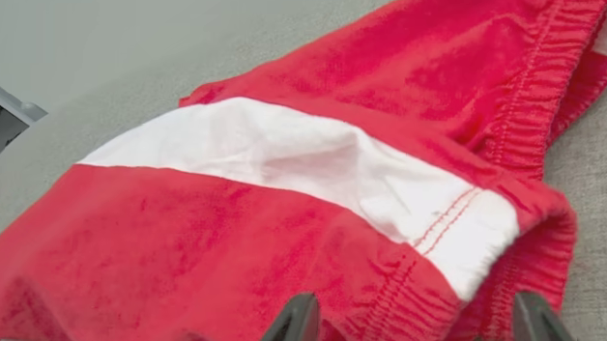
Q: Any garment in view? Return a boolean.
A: true
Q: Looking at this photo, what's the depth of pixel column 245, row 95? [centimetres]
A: Pixel column 245, row 95 sits about 20.8 cm away.
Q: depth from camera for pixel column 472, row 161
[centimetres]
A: 11.8 cm or so.
